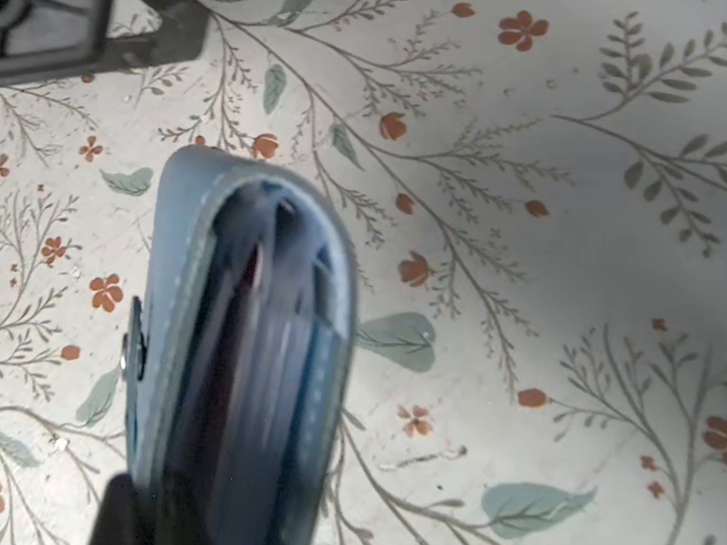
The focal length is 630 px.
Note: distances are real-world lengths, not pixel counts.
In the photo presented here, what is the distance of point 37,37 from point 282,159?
192mm

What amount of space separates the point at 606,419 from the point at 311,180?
0.123 meters

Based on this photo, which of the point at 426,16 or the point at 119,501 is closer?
the point at 119,501

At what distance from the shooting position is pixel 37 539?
0.828 ft

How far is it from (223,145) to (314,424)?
0.641 ft

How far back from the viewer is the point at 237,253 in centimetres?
10.2

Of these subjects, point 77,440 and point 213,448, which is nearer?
point 213,448

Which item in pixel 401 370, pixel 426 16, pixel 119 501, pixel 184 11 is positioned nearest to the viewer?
pixel 119 501

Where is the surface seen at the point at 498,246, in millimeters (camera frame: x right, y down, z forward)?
(45, -11, 260)

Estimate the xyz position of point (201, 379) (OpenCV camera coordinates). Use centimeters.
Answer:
(-2.6, 1.6, 10.1)

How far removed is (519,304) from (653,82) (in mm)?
91

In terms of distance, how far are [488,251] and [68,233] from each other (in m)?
0.180

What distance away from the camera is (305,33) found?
28.5 centimetres

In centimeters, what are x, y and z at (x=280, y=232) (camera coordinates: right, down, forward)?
(-1.3, -0.6, 10.2)

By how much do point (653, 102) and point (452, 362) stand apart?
0.371 feet

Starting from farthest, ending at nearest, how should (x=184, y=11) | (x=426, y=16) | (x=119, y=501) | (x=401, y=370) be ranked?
(x=426, y=16) → (x=401, y=370) → (x=184, y=11) → (x=119, y=501)

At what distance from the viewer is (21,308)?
0.273 meters

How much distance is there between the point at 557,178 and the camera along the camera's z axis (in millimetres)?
263

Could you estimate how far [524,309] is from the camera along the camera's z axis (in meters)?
0.255

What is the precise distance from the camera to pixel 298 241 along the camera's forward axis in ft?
0.336

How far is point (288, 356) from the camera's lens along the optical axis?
105mm

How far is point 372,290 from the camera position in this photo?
10.26 inches
